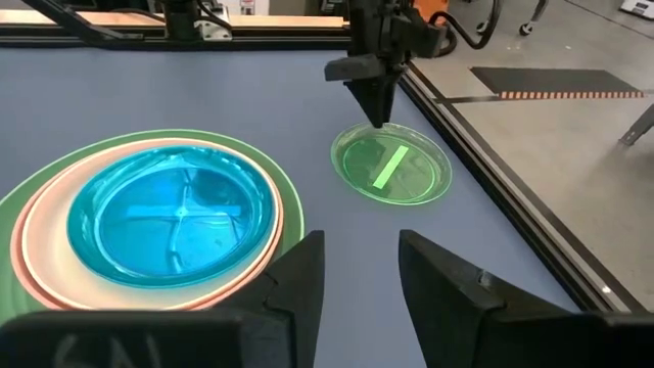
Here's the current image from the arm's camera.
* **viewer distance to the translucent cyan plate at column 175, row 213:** 0.287 m
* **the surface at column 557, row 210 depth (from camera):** 1.690 m
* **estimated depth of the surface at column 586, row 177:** 1.910 m
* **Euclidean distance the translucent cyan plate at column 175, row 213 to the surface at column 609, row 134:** 2.881 m
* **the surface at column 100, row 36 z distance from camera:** 0.544 m
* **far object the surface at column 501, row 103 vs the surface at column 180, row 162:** the surface at column 501, row 103
